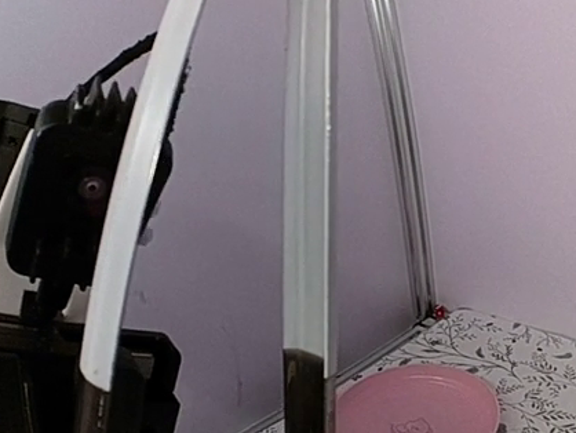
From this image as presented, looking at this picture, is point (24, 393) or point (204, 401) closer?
point (24, 393)

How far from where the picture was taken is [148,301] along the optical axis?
53.6 centimetres

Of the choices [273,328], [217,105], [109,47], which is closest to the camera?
[109,47]

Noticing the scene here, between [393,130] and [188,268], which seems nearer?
[188,268]

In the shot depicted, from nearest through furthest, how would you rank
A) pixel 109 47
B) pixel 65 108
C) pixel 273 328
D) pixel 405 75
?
pixel 65 108 < pixel 109 47 < pixel 273 328 < pixel 405 75

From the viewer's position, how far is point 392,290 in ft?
2.448

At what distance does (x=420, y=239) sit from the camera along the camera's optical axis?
0.744 m

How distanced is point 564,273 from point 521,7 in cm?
35.2

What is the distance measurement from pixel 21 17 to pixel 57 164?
16.79 inches

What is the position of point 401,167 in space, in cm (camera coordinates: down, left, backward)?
(-7.7, -17.7, -71.8)

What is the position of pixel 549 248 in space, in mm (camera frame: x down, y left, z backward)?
(43, -350, -562)

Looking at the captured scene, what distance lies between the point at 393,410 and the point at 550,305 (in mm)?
272

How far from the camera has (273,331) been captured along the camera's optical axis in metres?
0.631

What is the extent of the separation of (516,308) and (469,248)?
0.118 meters

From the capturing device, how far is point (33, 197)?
105 mm

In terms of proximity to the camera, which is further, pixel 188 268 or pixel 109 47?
pixel 188 268

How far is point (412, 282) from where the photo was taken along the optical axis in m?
0.770

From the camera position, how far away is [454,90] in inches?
24.34

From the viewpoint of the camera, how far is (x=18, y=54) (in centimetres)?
41.4

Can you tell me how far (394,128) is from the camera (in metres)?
0.703

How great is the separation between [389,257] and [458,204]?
138 mm

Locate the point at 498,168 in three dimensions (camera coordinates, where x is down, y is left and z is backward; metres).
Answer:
(-0.067, -0.288, -0.599)

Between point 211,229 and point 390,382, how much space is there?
29.7 centimetres
